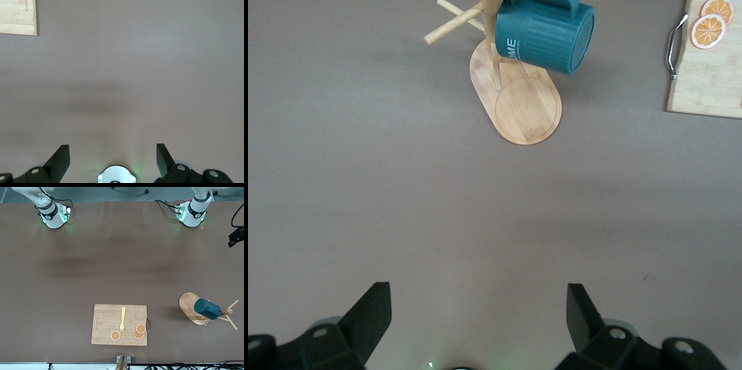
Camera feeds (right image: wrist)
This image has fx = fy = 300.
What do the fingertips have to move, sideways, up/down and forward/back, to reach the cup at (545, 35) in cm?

right 6.4 cm, up 21.8 cm, forward 18.9 cm

